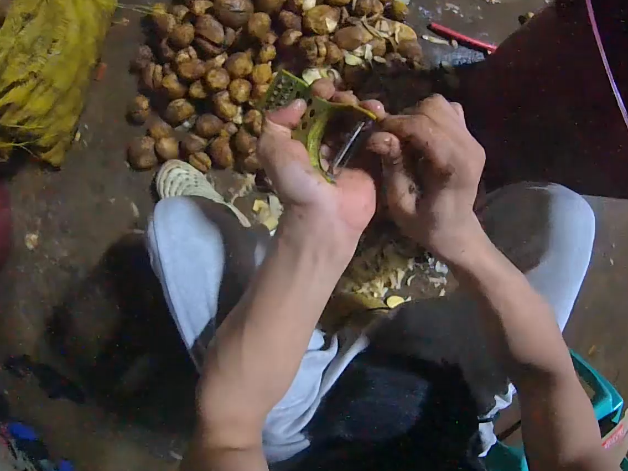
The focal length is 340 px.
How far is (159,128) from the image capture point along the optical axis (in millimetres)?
755

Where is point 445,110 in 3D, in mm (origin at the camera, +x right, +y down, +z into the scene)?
(92, -87, 214)

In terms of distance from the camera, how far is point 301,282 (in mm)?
247

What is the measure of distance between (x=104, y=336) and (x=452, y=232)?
1046 mm

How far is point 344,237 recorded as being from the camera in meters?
0.238

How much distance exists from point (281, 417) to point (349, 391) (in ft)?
0.320

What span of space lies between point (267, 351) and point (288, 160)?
157mm

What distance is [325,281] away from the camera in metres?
0.258

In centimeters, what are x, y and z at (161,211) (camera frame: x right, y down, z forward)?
(-15.4, -2.3, 31.7)

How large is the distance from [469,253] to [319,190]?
0.444ft

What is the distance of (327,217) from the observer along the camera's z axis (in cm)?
22.6

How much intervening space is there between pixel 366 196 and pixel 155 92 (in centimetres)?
74.2

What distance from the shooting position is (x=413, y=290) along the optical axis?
86.3cm

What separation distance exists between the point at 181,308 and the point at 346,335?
25.7 cm

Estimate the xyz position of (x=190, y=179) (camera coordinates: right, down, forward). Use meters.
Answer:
(-0.289, -0.129, 0.748)

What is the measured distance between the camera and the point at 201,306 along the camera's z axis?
317 mm

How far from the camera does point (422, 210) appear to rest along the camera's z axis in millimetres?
225

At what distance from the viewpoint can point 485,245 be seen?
26.7 centimetres
